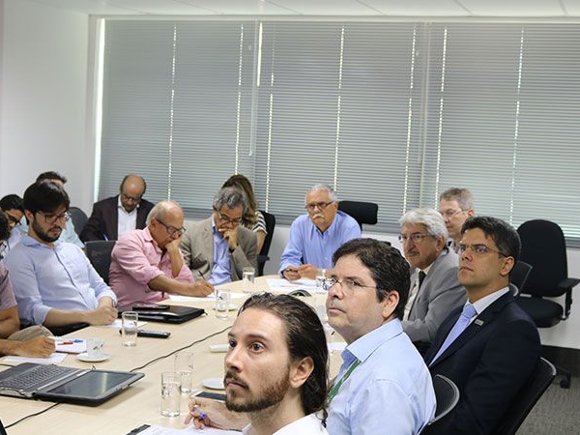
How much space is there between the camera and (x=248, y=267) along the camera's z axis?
564 cm

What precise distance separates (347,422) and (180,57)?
6.18 m

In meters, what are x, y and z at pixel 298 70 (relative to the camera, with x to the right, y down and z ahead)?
(0.08, -1.43, 7.56)

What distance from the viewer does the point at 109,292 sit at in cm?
473

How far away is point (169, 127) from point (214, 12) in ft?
4.14

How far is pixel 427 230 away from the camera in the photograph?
434cm

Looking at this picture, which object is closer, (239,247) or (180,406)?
(180,406)

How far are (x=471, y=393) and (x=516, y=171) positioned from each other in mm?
4506

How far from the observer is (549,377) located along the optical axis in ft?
8.85

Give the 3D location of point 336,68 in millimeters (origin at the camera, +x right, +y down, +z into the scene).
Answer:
(447, -1426, 7457)

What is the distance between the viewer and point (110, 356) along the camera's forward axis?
3423mm

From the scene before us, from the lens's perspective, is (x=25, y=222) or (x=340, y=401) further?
(x=25, y=222)

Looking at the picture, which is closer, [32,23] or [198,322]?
[198,322]

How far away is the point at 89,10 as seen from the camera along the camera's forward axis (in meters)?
7.67

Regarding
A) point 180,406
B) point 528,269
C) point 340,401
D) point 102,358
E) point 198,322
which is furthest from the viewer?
point 528,269

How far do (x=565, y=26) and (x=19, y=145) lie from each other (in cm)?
499

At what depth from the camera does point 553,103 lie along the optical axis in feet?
22.7

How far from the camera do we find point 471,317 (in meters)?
3.44

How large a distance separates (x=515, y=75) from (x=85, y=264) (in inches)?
168

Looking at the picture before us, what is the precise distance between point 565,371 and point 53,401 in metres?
4.74

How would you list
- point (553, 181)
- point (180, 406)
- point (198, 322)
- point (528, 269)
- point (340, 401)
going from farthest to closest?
point (553, 181) → point (528, 269) → point (198, 322) → point (180, 406) → point (340, 401)

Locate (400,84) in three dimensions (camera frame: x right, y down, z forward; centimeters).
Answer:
(103, -124, 730)

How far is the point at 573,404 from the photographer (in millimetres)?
5877
